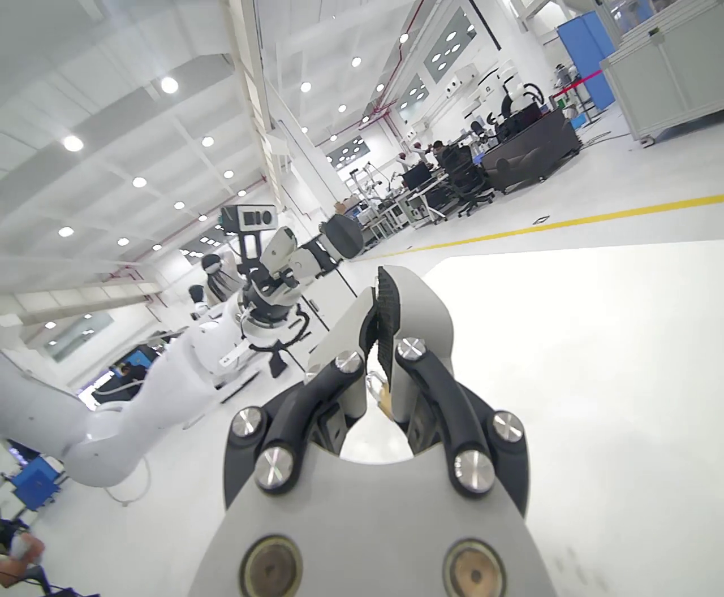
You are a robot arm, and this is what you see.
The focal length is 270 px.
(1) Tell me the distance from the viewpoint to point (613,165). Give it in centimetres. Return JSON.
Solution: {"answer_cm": 244.7}
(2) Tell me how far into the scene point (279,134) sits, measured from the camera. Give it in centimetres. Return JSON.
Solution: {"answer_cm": 531.9}
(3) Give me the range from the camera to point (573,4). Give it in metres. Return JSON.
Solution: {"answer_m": 4.850}
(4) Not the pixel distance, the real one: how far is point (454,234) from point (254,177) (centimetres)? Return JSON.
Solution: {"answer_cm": 532.4}
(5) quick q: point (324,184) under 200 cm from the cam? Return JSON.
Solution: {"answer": false}
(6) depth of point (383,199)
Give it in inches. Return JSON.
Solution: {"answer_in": 263.0}
